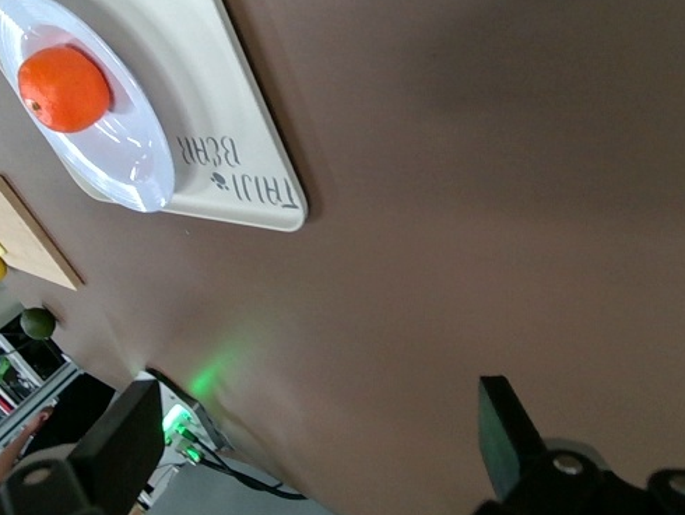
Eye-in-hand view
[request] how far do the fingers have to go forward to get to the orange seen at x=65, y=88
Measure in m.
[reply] Still 0.316 m.
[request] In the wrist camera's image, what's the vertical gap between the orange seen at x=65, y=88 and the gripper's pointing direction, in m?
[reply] 0.110 m up in the tool frame.
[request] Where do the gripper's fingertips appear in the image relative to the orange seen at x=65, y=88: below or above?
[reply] In the image, the gripper's fingertips are below the orange seen at x=65, y=88.
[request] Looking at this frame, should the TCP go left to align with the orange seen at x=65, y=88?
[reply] Yes.
